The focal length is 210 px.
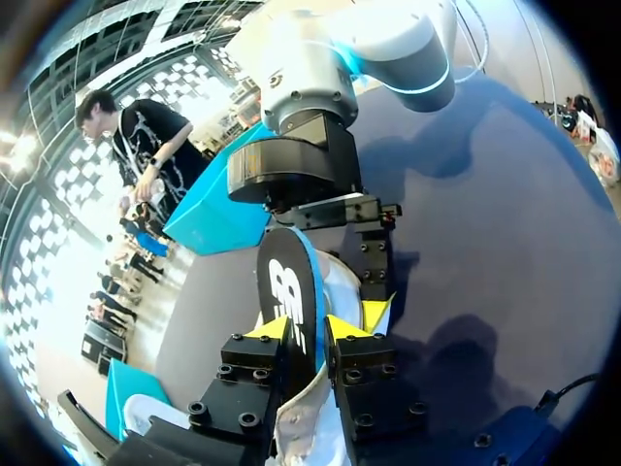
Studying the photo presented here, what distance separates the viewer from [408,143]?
0.309m

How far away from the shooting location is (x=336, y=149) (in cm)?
14.0

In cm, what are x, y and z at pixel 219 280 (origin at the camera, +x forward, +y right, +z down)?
(40.8, -19.2, 9.1)

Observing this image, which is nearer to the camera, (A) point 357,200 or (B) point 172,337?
(A) point 357,200

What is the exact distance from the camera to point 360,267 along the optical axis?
0.235 metres

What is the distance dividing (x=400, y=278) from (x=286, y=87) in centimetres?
21.2

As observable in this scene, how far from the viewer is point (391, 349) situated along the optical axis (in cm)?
7.1

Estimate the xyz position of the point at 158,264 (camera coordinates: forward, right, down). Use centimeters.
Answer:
(397.0, -363.3, 64.6)

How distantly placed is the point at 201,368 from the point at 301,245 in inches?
13.59

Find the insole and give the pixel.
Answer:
(288,282)

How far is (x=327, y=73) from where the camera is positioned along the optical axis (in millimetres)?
137

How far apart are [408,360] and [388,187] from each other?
0.754 ft

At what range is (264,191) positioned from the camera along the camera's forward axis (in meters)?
0.128

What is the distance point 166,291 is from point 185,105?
554.2cm

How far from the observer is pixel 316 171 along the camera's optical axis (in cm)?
12.0

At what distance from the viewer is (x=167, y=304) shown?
2678 mm

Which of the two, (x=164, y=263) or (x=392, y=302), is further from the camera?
(x=164, y=263)

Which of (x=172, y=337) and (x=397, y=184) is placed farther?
(x=172, y=337)
